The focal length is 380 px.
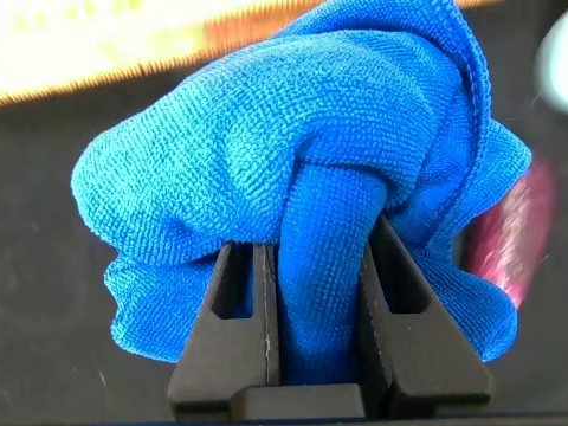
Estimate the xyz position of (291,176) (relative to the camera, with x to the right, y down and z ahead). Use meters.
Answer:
(0.002, -0.008, 0.087)

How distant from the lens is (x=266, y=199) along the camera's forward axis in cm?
8.5

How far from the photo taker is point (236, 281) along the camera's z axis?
0.315 feet

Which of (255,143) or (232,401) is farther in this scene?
(255,143)

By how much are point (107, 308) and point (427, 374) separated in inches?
9.31

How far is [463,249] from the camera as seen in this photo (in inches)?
10.39

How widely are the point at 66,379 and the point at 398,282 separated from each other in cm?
25.6

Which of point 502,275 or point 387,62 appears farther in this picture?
point 502,275

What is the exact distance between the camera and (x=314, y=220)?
0.281 feet

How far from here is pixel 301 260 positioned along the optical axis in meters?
0.087

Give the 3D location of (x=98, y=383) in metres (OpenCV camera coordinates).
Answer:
(-0.126, 0.117, 0.255)

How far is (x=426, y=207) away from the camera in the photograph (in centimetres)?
11.1

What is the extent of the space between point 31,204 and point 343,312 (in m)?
0.236

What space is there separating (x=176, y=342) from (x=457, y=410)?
0.077 meters

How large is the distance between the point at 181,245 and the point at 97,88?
187 millimetres

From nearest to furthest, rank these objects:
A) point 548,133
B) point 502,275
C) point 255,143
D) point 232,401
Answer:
1. point 232,401
2. point 255,143
3. point 502,275
4. point 548,133

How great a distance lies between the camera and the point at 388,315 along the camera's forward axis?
79 millimetres

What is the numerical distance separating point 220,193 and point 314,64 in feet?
0.117

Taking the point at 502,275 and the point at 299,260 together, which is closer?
the point at 299,260

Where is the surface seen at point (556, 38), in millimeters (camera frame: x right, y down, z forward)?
(174, -111, 247)

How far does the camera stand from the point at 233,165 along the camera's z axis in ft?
0.281

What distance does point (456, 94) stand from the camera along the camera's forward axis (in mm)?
102

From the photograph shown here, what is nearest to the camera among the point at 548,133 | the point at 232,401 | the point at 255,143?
the point at 232,401
